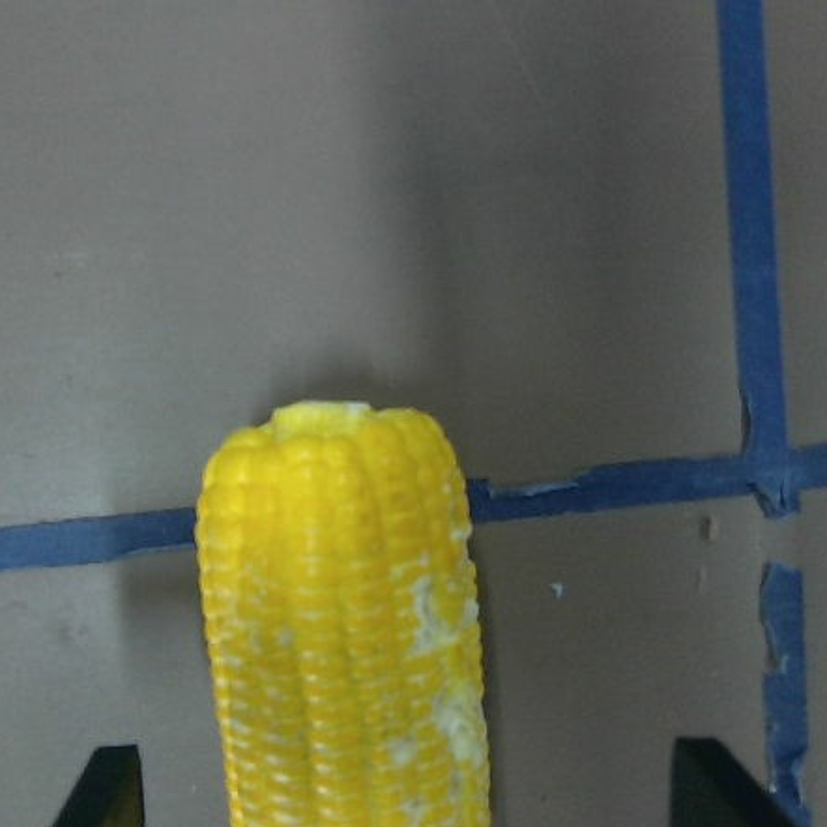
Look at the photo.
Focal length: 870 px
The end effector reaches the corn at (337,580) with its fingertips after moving 0.011 metres left, 0.038 metres up and 0.012 metres back.
